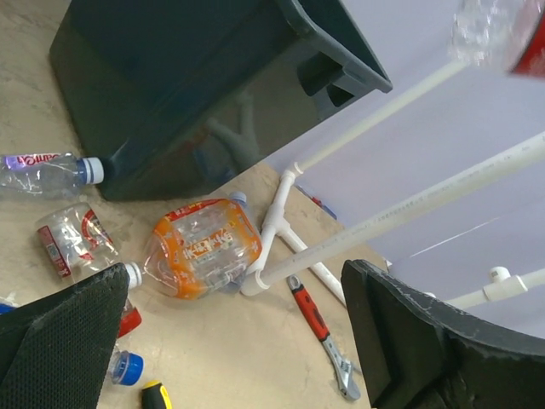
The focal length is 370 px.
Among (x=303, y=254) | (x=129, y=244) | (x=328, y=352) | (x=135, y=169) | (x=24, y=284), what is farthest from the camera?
(x=328, y=352)

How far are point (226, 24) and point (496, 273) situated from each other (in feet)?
2.270

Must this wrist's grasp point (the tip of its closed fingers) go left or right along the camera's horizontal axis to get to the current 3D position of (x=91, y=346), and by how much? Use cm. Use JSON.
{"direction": "left", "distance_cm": 4.2}

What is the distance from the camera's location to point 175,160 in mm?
440

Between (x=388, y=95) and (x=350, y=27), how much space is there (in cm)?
29.2

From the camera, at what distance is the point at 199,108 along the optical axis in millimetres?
363

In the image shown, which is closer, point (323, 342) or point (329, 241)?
point (329, 241)

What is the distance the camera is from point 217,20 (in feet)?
1.092

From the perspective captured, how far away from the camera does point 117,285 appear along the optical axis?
130 millimetres

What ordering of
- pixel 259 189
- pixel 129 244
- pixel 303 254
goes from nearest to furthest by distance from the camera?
pixel 129 244 → pixel 303 254 → pixel 259 189

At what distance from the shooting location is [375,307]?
4.47 inches

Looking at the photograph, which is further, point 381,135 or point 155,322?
point 381,135

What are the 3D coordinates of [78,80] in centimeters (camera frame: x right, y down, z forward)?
(-25.7, -16.4, 47.6)

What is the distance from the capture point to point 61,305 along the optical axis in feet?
0.304

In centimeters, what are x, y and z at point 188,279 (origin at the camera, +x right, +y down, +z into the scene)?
(-10.6, 9.4, 45.7)

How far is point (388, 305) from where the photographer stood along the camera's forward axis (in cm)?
10.5

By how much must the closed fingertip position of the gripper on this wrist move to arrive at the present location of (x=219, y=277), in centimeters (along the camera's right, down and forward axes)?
(-5.9, 7.1, 33.8)

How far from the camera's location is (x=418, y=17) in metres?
0.676

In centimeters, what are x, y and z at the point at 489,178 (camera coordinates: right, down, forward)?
(23.3, -2.8, 40.2)

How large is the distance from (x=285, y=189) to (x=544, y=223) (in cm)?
68.3

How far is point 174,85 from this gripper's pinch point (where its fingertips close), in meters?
0.283

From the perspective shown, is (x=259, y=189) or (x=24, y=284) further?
(x=259, y=189)

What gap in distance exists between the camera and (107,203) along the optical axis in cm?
48.3

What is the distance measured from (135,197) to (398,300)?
1.513 feet

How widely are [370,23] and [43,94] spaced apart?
564 millimetres

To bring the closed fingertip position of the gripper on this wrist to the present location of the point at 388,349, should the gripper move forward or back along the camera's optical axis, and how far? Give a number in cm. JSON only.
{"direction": "back", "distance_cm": 4.4}

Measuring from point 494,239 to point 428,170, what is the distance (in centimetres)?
29.4
